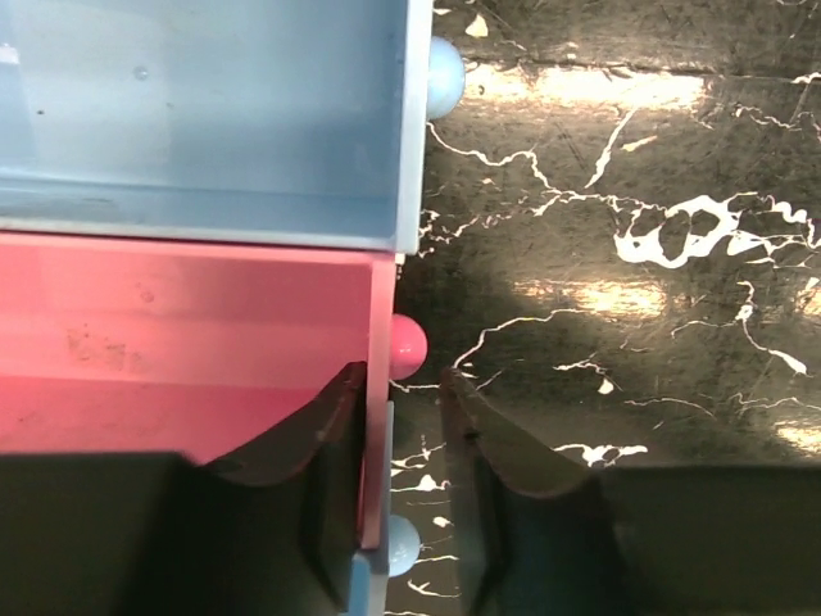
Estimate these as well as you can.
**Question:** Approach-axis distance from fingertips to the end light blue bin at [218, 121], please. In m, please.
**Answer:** In the pointing direction, the distance still to close between the jaws and the end light blue bin at [218, 121] is 0.066 m.

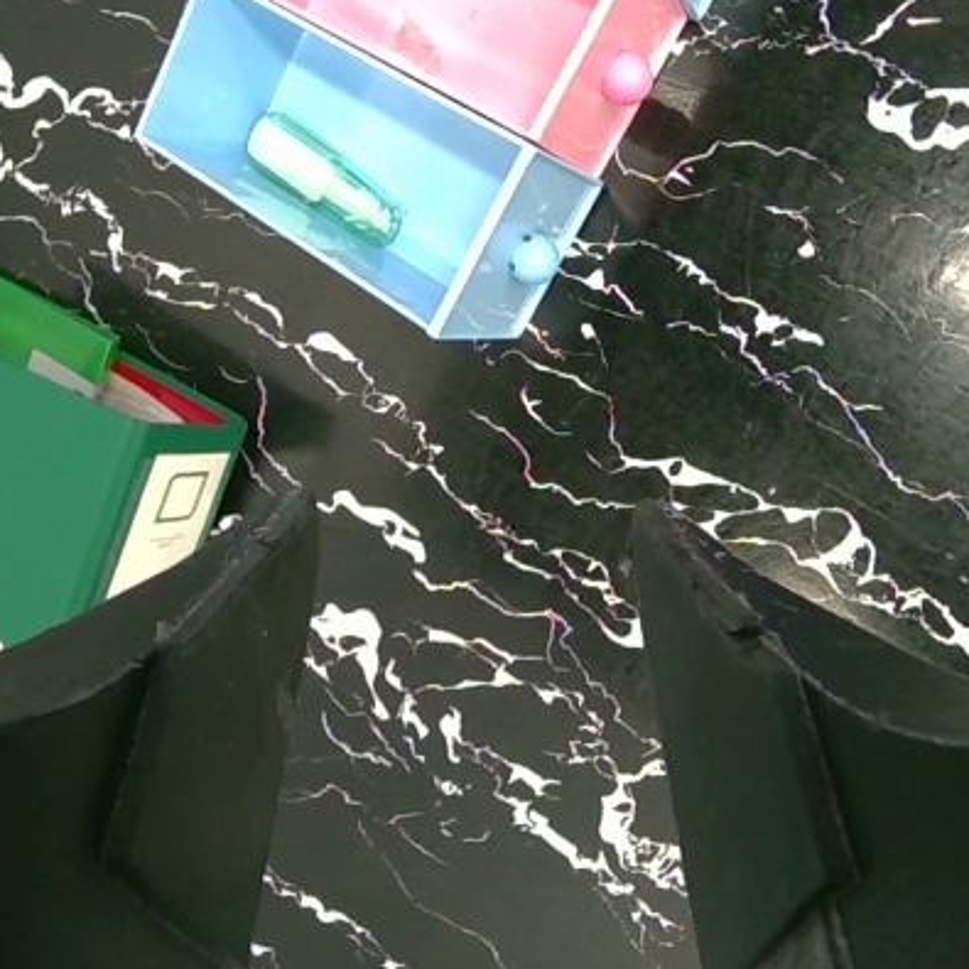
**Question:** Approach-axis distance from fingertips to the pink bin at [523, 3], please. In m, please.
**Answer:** In the pointing direction, the distance still to close between the jaws and the pink bin at [523, 3] is 0.300 m.

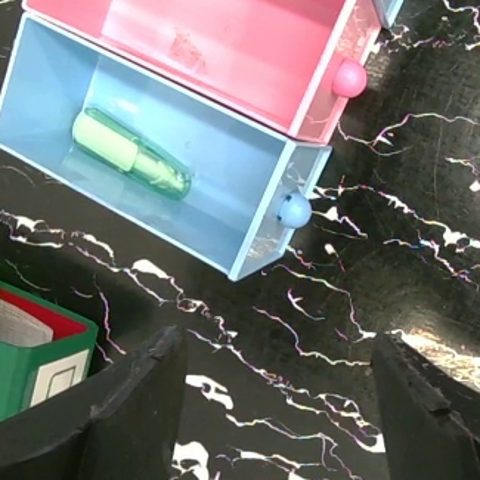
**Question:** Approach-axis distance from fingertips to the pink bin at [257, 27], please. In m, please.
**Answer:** In the pointing direction, the distance still to close between the jaws and the pink bin at [257, 27] is 0.245 m.

